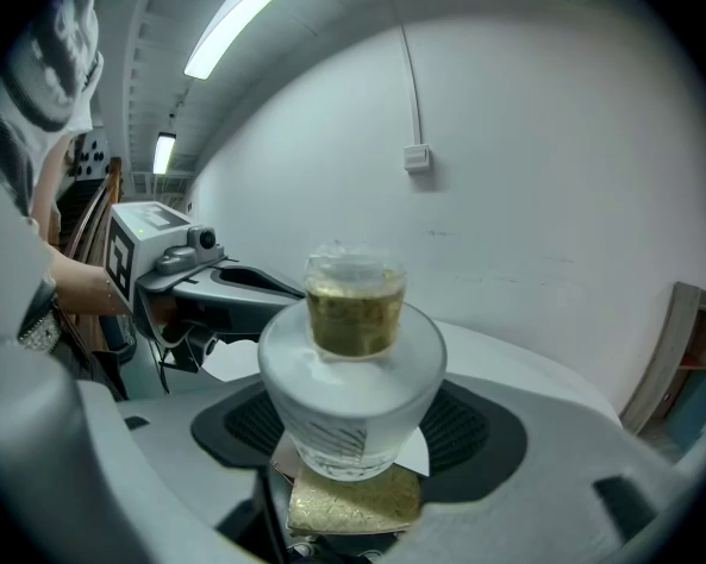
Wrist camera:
- Find the distance between the spot at <373, 174> and the camera. [mm] Tell me briefly.
- The camera is 675 mm from the spot at <373, 174>.
- How far back from the lens is the spot at <233, 250> in mm? Tell me briefly.
- Looks like 1494 mm.
- Distance of the spot at <233, 250> relative to the spot at <373, 174> in mm? Tell me briefly.
- I get 1463 mm.
